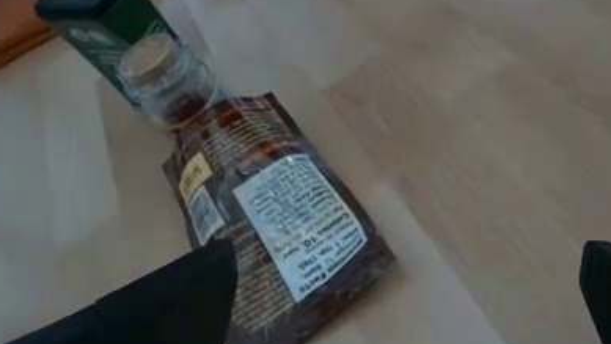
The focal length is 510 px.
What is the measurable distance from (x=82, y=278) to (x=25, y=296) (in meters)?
0.04

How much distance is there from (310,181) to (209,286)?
144mm

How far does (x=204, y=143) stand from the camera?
0.26 metres

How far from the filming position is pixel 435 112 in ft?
0.79

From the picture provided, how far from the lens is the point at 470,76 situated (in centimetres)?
24.4

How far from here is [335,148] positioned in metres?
0.25

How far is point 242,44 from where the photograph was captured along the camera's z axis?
0.34 m

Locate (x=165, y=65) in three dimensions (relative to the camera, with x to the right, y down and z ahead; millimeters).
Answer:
(-66, -51, 252)

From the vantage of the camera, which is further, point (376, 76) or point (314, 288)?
point (376, 76)

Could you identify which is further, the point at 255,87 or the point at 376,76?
the point at 255,87

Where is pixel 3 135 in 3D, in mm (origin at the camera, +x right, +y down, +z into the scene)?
(-218, -26, 393)

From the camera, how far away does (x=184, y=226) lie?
10.47 inches

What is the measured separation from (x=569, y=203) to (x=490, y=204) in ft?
0.10

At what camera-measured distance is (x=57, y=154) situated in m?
0.35

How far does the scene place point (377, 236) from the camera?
21.4 cm

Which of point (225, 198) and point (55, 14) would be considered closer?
point (225, 198)

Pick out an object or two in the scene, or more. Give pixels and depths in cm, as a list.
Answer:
- jar [175,84]: 25.5 cm
- packet [269,225]: 23.2 cm

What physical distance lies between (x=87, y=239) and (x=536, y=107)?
0.794ft
